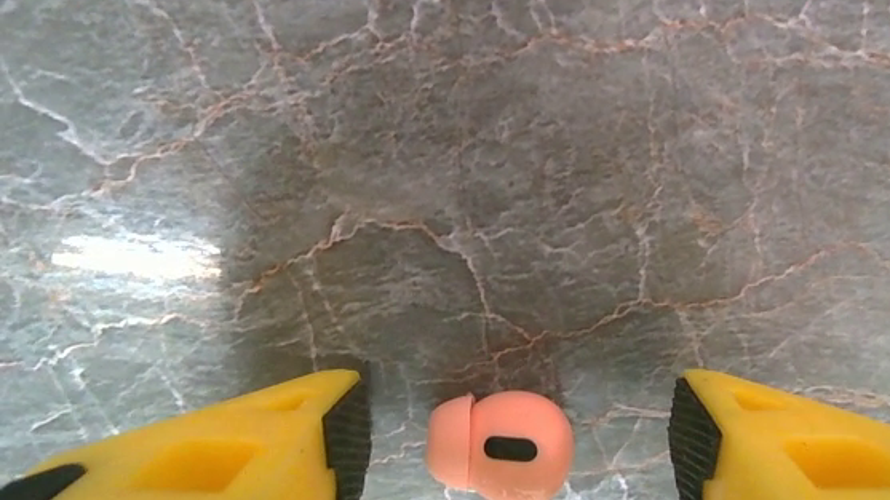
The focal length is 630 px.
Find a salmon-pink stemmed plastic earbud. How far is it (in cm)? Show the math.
Location: (502, 446)
Edges: (430, 471), (568, 471)
Apparent size = 568 - 430 = 138 px
Real size: about 2.0 cm
Depth = focal length * real size / apparent size = 630 * 2.0 / 138 = 9.1 cm
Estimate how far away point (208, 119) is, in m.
0.079
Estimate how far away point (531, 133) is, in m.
0.083
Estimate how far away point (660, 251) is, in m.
0.090
